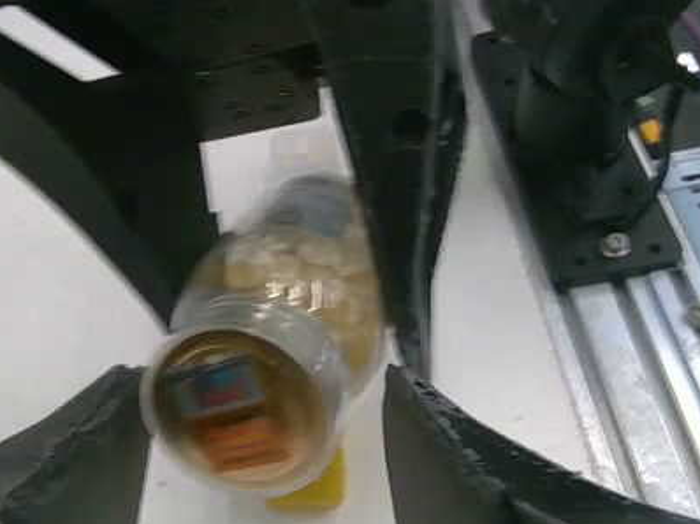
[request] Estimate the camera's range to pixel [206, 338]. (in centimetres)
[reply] 12.9
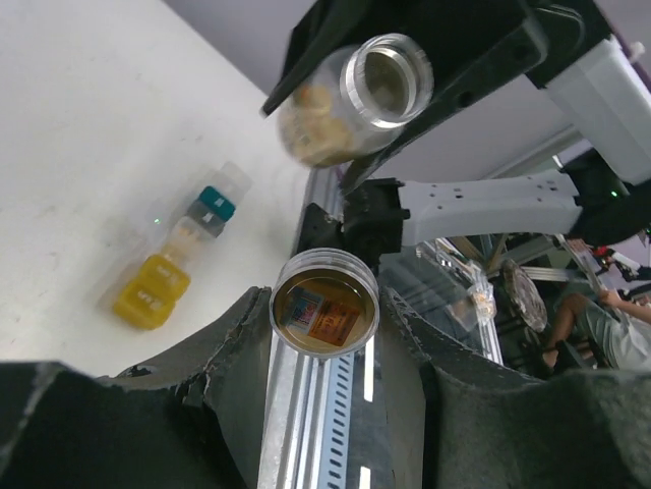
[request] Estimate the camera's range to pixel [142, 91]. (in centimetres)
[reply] 45.5
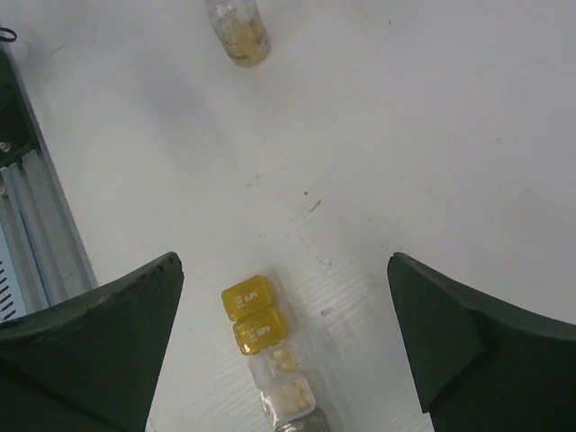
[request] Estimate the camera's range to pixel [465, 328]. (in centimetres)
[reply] 8.6
